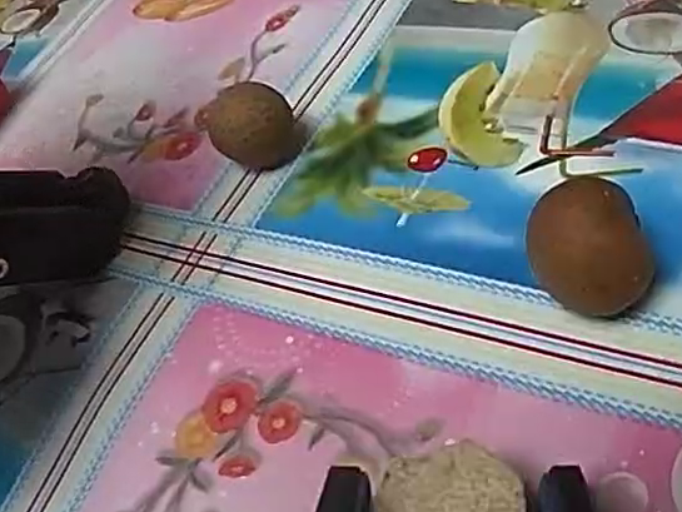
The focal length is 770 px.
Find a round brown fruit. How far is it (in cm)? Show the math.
Location: (586, 245)
Endpoints: (560, 184), (614, 315)
Size in pixels = sqrt((614 - 560)**2 + (315 - 184)**2) = 142 px
Actual size ~ 2.6 cm
Depth = focal length * actual size / size in pixels = 770 * 2.6 / 142 = 14.1 cm
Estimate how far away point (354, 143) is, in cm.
19.6
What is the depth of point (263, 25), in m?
0.24
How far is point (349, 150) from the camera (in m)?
0.19
